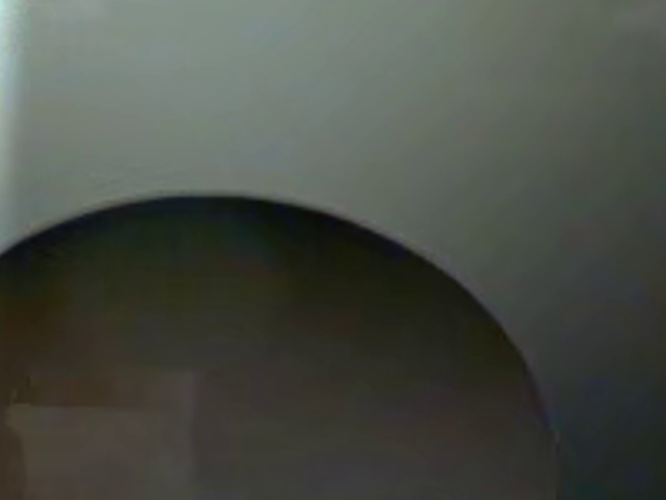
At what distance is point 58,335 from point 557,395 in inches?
1.30

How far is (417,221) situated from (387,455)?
0.02 m

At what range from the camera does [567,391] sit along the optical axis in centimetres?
7.2

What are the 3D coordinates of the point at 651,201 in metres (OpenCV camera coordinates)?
(0.018, -0.003, 0.065)

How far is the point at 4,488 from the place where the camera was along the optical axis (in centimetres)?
7.5

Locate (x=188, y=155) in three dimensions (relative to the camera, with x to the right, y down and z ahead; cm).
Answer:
(-0.9, -0.5, 6.4)

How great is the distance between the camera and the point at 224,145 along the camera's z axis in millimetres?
63

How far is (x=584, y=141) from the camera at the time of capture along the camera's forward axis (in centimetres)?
6.4

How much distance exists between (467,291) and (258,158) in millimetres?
16

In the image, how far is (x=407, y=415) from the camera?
7.3cm

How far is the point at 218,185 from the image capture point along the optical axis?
0.07m

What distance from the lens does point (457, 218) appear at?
0.07m

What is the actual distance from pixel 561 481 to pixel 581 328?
0.01m

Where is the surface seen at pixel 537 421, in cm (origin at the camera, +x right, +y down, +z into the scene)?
(1.4, 1.2, 7.3)

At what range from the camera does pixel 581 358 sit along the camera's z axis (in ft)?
0.23

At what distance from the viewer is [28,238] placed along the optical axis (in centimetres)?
6.6

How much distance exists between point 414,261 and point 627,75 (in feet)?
0.05
